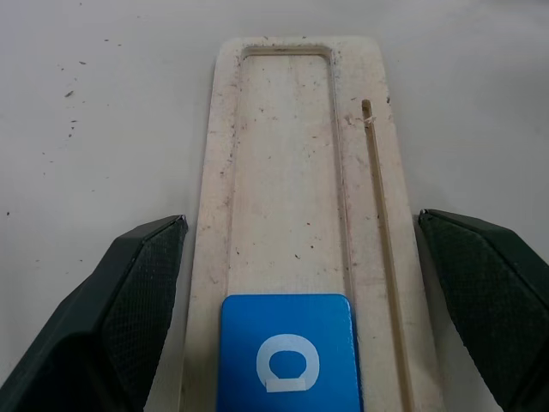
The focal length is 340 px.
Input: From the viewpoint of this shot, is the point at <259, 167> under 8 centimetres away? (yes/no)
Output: No
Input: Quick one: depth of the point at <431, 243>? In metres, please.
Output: ~0.093 metres
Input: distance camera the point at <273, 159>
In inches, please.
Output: ~4.3 inches
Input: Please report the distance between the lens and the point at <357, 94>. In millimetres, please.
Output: ~116 millimetres
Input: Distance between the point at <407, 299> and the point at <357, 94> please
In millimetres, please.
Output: ~69 millimetres
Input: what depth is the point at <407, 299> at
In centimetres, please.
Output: ~8.9 centimetres
